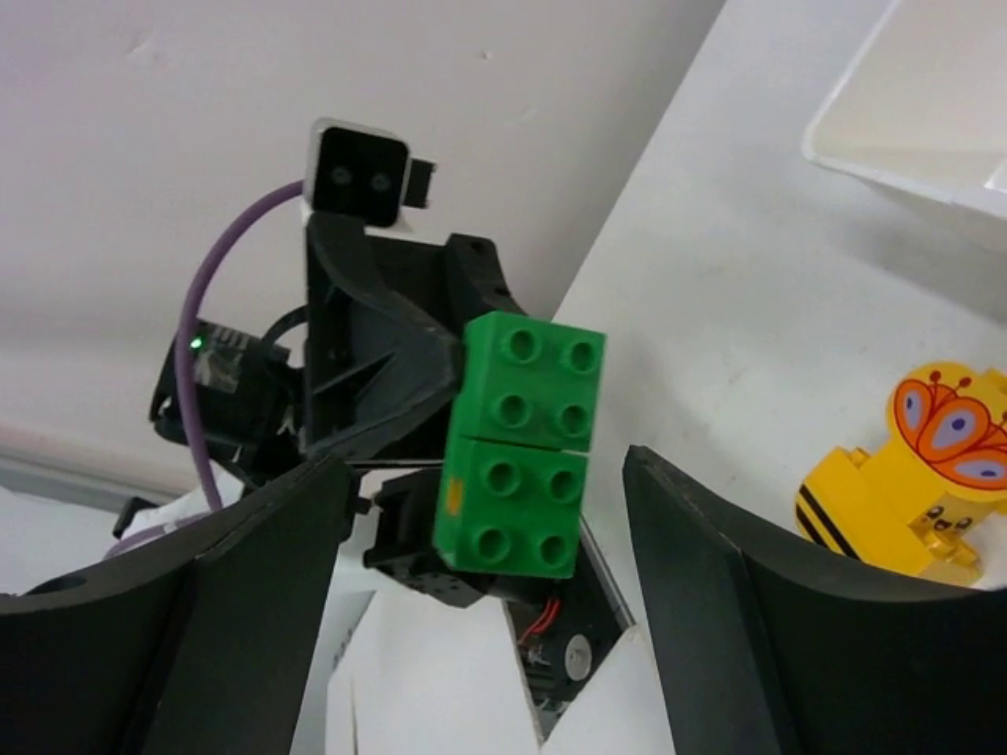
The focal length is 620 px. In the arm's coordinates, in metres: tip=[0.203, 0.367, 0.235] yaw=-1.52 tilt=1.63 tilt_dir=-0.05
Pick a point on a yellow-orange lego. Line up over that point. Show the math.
Yellow-orange lego: pixel (897, 507)
Where the gripper would land: (507, 470)
Offset right in the image ~ 0.008 m
Offset up in the image ~ 0.046 m (as if seen from straight overhead; perspective puts the point's pixel below the landing spot)
Image right, in the arm's axes = (cos(yaw), sin(yaw)) = (cos(-1.52), sin(-1.52)) = (0.051, -0.999)
Image up, in the arm's axes = (-sin(yaw), cos(yaw)) = (0.999, 0.051)
Move = offset right * image right + offset up * image up = 0.008 * (0.051, -0.999) + 0.046 * (0.999, 0.051) = (0.046, -0.006) m
Goal = tip + move = (0.203, 0.367) + (0.046, -0.006) = (0.249, 0.361) m
Length of the move = sqrt(0.046**2 + (-0.006)**2) = 0.046 m
Lined up already (within 0.02 m)? 0.046 >= 0.02, so no
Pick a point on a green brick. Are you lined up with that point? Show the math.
Green brick: pixel (509, 510)
Where the gripper would land: (507, 470)
Offset right in the image ~ -0.009 m
Offset up in the image ~ -0.005 m
Image right, in the arm's axes = (cos(yaw), sin(yaw)) = (cos(-1.52), sin(-1.52)) = (0.051, -0.999)
Image up, in the arm's axes = (-sin(yaw), cos(yaw)) = (0.999, 0.051)
Move = offset right * image right + offset up * image up = -0.009 * (0.051, -0.999) + (-0.005) * (0.999, 0.051) = (-0.005, 0.009) m
Goal = tip + move = (0.203, 0.367) + (-0.005, 0.009) = (0.198, 0.376) m
Length of the move = sqrt((-0.005)**2 + 0.009**2) = 0.010 m
Lined up (within 0.02 m)? 0.010 < 0.02, so yes
